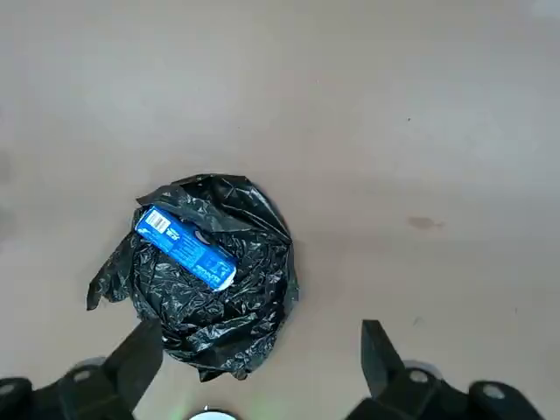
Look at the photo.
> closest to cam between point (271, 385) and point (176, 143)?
point (176, 143)
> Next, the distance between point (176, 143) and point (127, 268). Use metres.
0.246 metres
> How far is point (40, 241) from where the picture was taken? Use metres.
0.632 metres
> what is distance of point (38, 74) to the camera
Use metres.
0.568 metres
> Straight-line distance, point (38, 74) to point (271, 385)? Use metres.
0.724 metres
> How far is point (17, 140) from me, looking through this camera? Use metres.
0.590 metres
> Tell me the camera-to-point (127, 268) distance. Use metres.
0.621 metres
